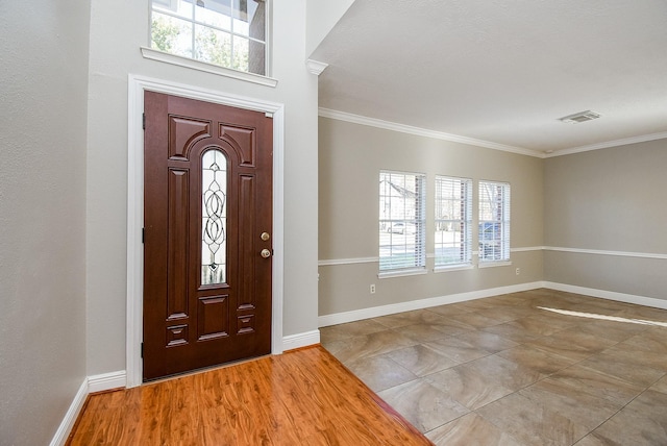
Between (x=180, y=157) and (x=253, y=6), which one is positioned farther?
(x=253, y=6)

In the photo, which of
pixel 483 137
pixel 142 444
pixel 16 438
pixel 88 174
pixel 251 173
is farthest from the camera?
pixel 483 137

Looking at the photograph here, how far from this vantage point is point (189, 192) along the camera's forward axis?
92.3 inches

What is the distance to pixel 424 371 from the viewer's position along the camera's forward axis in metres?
2.54

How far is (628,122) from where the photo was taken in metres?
4.08

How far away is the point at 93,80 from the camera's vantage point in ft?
6.79

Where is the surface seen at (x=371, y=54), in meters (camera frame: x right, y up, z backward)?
(0.34, 1.49, -2.57)

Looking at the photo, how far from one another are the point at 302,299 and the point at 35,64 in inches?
93.2

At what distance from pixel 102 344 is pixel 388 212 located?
3.43 metres

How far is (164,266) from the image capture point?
227 cm

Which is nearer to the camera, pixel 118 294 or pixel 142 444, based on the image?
pixel 142 444

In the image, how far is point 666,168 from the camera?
14.9 feet

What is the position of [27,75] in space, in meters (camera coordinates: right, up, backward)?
(-1.36, 0.65, -1.29)

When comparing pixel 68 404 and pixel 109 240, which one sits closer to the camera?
pixel 68 404

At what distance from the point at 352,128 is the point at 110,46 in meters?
2.61

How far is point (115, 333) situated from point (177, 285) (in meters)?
0.52

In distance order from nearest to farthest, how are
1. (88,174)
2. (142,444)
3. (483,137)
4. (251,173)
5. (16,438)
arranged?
(16,438) → (142,444) → (88,174) → (251,173) → (483,137)

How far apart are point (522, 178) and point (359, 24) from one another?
5.00 meters

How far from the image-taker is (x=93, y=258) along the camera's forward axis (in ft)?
6.78

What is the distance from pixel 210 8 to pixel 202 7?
0.06 metres

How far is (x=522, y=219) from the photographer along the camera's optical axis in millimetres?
5711

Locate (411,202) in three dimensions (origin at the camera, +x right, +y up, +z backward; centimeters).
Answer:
(119, 31, -447)

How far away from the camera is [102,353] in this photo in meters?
2.10
